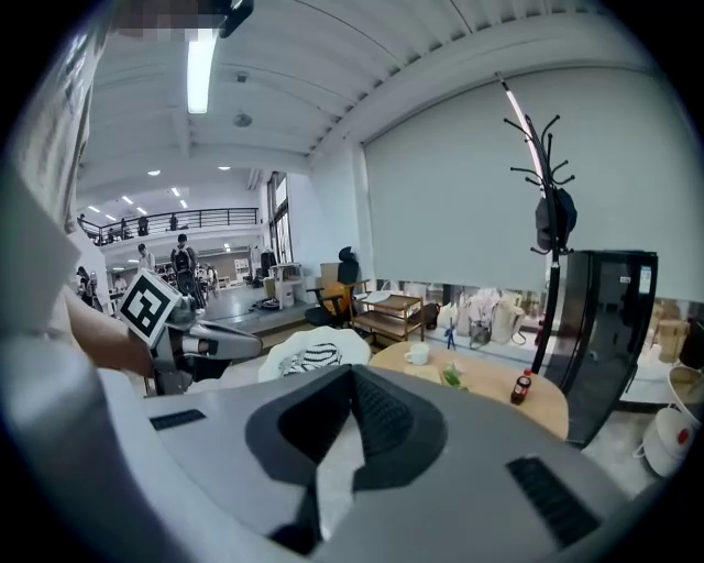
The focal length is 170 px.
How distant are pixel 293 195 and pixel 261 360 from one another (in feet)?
10.990

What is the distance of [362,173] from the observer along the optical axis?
1.878 metres

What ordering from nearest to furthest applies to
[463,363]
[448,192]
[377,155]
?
[463,363] < [448,192] < [377,155]

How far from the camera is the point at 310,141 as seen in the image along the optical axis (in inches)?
80.35

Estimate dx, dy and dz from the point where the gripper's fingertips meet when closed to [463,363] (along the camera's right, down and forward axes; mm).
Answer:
(592, 378, 644)

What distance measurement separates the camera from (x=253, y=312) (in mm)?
2603

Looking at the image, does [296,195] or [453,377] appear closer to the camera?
[453,377]

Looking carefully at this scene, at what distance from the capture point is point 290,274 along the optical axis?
3.106m

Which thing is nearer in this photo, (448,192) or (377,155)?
(448,192)

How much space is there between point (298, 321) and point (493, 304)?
2.391 meters

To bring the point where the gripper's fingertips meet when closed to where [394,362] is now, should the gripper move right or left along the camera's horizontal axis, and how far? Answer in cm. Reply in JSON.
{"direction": "right", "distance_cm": 22.5}

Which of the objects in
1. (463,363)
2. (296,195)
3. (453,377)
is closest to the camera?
(453,377)

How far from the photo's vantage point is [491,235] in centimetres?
104.0

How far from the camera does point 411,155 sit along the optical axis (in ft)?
4.562

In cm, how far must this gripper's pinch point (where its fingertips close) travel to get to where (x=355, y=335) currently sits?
125.0

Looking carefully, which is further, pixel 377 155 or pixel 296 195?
pixel 296 195

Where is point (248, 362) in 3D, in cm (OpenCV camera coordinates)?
(-128.0, 93.0, 164.8)

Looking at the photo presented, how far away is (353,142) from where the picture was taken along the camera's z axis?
176.6cm

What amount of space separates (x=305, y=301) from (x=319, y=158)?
254.3 cm

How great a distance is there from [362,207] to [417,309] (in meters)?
1.363

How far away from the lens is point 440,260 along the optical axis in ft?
4.644

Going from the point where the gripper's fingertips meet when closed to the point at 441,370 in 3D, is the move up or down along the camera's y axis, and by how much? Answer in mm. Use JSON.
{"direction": "down", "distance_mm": 392}

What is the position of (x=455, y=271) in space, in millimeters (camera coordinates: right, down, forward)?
(880, -115, 1319)

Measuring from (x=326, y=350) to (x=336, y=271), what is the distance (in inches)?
52.45

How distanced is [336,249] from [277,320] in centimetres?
140.1

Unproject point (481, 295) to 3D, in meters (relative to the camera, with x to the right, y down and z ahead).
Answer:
(1.246, 0.111, 1.407)

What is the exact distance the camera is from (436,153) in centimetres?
120.5
